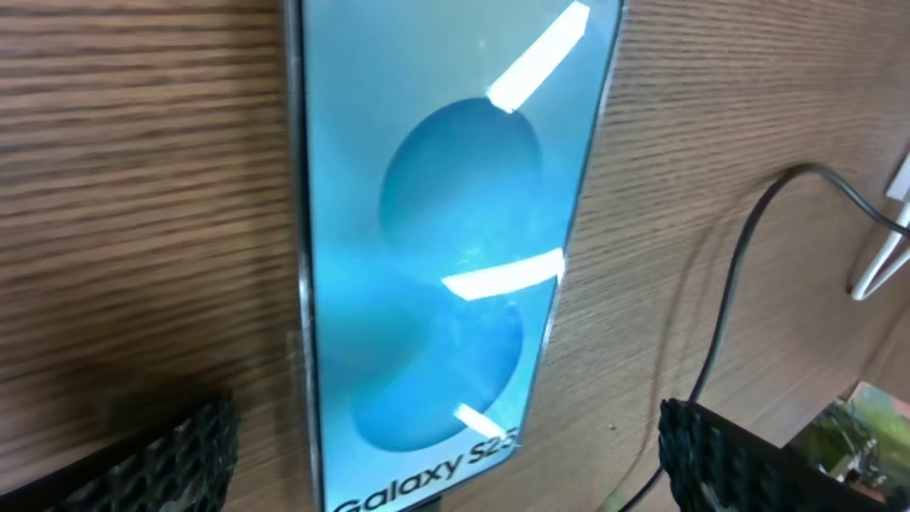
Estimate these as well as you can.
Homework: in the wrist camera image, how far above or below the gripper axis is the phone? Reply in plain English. Nudge it 0.062 meters up.
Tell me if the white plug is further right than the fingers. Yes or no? yes
